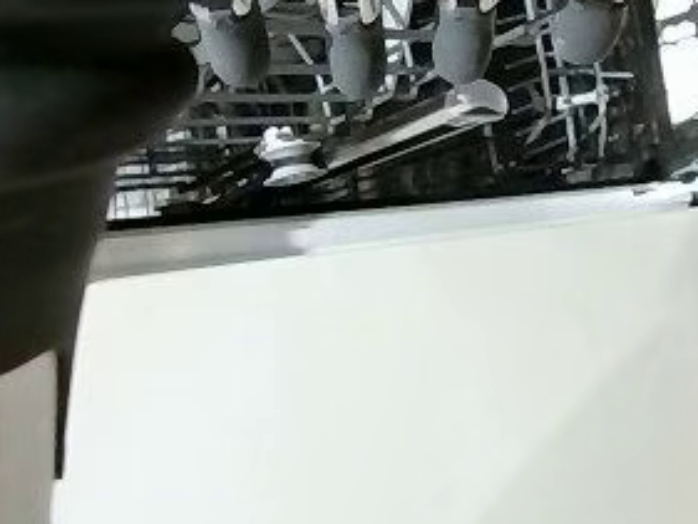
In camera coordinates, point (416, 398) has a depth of 34.5 cm.
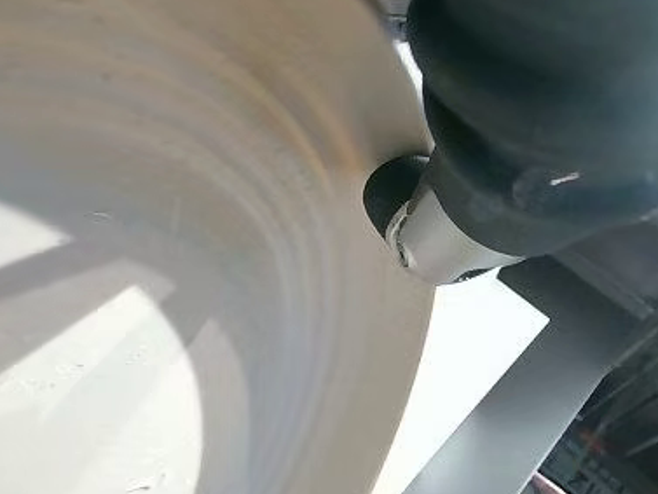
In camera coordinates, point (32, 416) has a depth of 12.6 cm.
